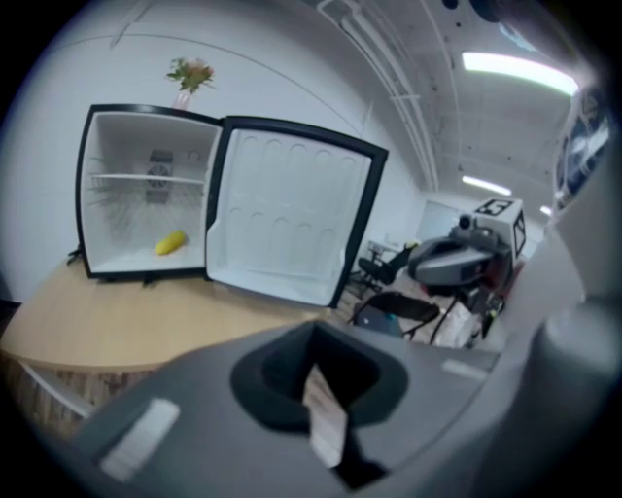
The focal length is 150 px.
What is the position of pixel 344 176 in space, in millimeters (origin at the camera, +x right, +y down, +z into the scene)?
(74, -170, 318)

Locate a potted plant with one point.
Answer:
(191, 75)

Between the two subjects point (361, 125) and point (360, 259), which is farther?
point (360, 259)

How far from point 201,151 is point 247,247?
0.436m

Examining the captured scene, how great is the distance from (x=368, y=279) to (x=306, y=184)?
2.463m

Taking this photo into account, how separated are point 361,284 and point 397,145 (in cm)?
279.8

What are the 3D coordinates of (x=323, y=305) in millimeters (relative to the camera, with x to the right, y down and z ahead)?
(26, 142, 352)

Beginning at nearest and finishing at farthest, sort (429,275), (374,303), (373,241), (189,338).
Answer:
(429,275) → (189,338) → (374,303) → (373,241)

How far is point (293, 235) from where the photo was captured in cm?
35.9

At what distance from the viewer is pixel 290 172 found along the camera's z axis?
315mm

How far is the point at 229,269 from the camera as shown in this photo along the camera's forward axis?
1.221ft

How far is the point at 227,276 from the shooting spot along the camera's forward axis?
347 millimetres

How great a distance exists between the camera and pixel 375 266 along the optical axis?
2118 millimetres

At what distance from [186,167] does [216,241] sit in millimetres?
363

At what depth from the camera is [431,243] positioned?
0.165 meters

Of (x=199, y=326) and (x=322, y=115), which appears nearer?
(x=199, y=326)

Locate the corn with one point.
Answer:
(170, 242)

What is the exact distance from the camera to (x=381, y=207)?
2.527 m

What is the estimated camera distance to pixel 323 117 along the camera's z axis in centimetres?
119.0
